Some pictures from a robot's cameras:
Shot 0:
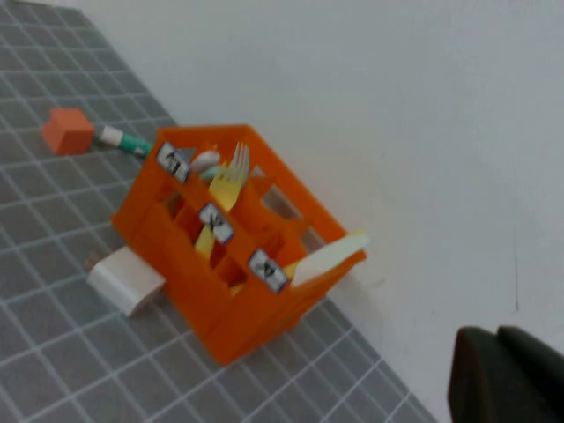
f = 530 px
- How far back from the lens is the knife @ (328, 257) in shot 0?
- 45.0 centimeters
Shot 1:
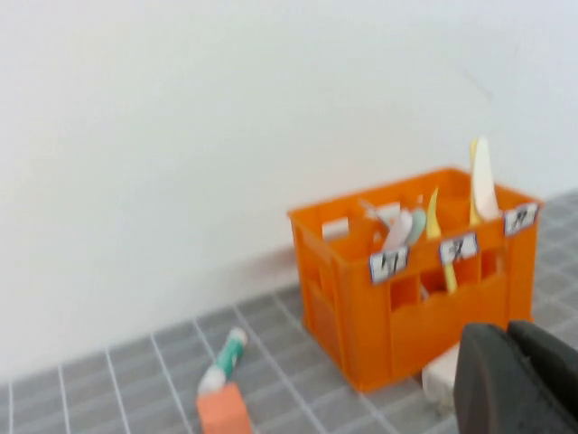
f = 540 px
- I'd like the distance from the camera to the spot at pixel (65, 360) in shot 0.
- 40.6 centimeters
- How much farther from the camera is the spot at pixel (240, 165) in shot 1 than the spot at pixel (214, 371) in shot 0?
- 14.3 centimeters
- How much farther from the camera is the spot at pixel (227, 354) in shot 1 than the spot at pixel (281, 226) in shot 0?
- 8.1 centimeters
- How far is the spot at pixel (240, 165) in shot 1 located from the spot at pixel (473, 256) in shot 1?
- 27.0 centimeters
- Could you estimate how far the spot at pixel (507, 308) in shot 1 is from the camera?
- 52.9 centimeters
